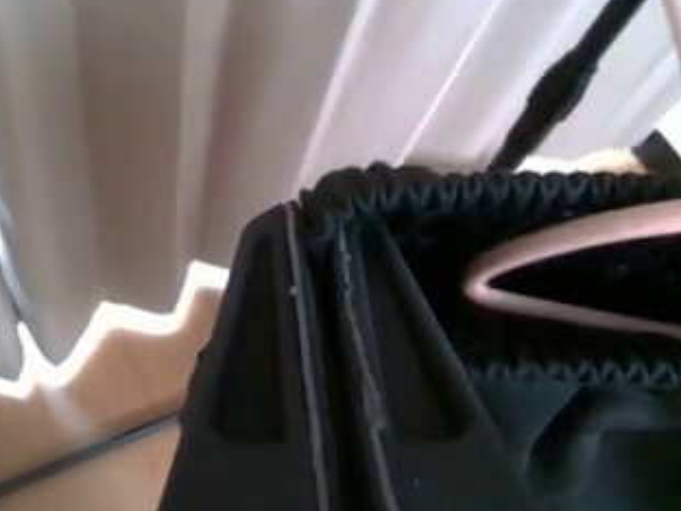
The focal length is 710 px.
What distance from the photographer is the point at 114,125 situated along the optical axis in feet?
2.588

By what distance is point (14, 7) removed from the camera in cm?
56.4

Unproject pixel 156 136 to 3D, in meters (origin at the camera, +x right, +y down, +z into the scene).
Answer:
(-0.215, -0.137, 0.798)

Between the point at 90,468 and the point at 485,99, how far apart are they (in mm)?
857

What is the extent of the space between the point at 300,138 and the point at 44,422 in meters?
0.622

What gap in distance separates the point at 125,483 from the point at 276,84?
663mm

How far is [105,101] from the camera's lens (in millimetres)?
755

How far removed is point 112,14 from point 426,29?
1.432 ft

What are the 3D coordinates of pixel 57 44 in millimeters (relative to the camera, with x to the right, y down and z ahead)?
(-273, -203, 654)

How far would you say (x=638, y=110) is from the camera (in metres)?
1.556

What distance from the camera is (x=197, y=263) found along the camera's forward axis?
125.8 cm

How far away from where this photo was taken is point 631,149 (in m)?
1.764

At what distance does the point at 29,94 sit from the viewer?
651 mm

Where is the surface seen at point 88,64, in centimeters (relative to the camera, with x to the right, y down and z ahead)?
(-26.2, -19.8, 70.7)

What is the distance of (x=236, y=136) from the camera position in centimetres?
95.2

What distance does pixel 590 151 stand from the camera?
1.646 meters

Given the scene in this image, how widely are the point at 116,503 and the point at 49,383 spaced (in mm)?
230
